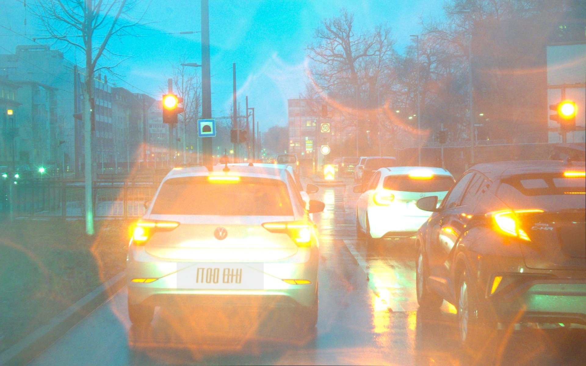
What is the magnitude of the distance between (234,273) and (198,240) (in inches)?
16.6

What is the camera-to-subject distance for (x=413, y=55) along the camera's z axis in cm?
1729

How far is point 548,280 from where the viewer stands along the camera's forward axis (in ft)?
24.2

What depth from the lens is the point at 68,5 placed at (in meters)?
17.8

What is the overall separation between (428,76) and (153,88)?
19178 millimetres

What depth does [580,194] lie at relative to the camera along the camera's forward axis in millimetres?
7425

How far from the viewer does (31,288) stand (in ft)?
36.5

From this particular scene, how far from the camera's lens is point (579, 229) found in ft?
24.1

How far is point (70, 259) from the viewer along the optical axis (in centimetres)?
1467

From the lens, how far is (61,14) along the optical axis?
18011 millimetres

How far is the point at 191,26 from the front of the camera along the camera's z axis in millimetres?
35114

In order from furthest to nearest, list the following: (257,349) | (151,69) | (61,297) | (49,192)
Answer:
(151,69), (49,192), (61,297), (257,349)

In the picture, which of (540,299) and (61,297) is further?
(61,297)

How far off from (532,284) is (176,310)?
300cm

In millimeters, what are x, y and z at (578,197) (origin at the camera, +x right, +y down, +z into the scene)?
(2032, 129, 7382)

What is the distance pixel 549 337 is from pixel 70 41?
41.0 ft

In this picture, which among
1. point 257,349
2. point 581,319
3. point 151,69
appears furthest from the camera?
point 151,69

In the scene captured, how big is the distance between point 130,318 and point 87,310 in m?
0.88

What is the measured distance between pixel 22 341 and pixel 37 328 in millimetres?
588

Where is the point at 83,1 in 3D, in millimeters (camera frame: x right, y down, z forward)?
(-3623, -3089, 18267)

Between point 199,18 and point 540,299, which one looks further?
point 199,18

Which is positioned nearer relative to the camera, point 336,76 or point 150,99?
point 150,99

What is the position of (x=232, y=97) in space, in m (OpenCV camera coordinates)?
(-2.00, -2.77, 35.53)
